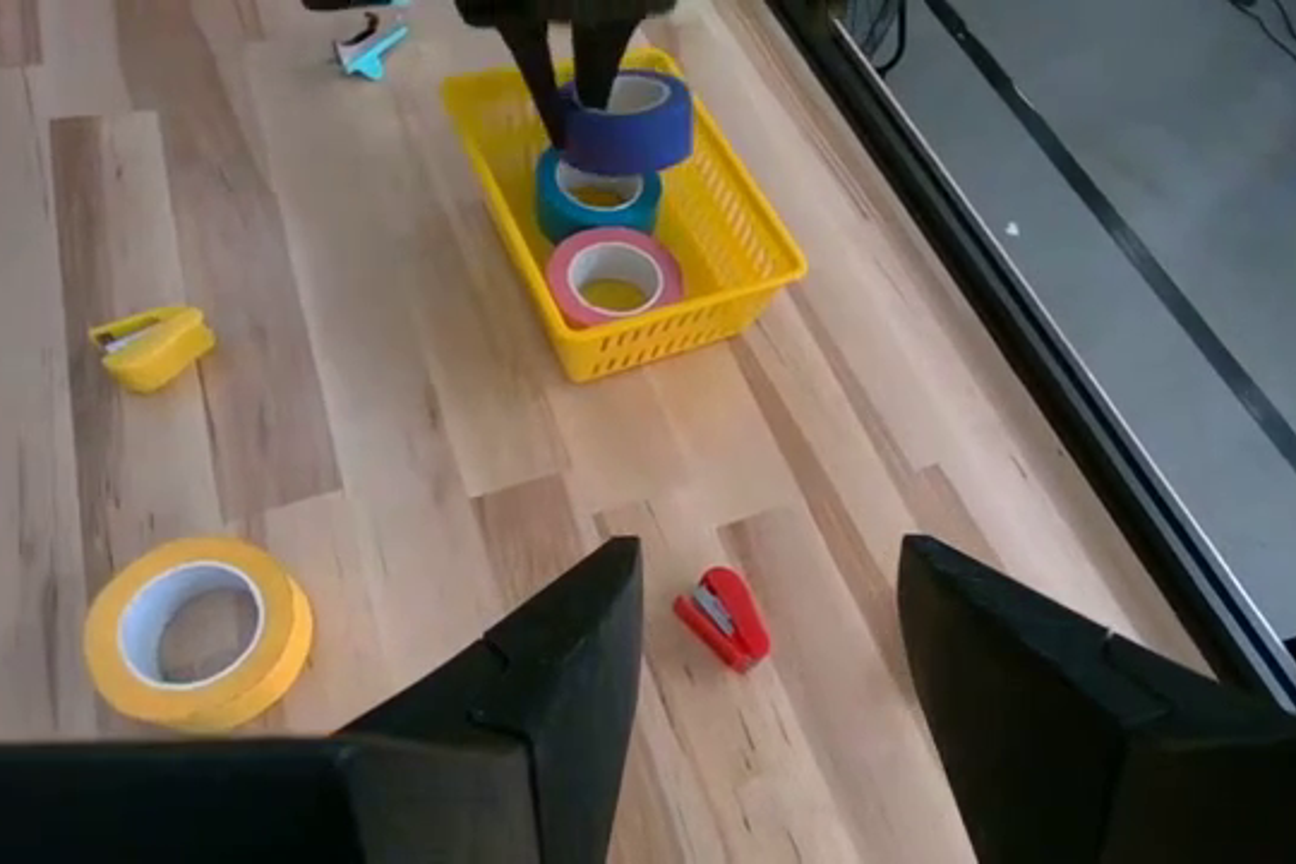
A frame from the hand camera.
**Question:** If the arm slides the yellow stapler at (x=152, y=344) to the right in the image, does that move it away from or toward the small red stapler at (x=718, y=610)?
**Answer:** toward

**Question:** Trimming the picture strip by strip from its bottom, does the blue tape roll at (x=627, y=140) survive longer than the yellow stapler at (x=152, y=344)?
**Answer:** yes

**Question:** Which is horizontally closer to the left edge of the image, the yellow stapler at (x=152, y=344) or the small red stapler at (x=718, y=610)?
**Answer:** the yellow stapler

